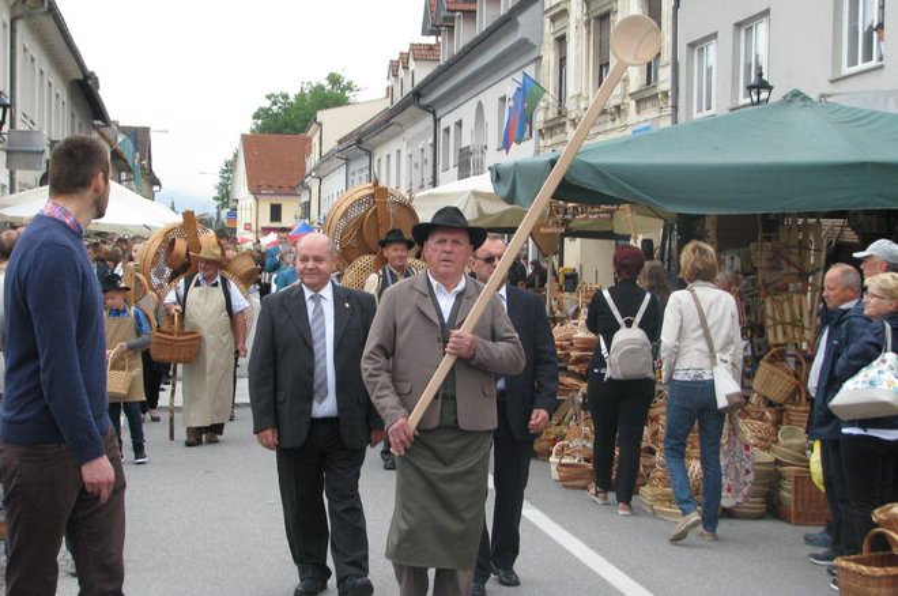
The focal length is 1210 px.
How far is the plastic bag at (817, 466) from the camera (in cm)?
778.5
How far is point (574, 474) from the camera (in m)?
9.656
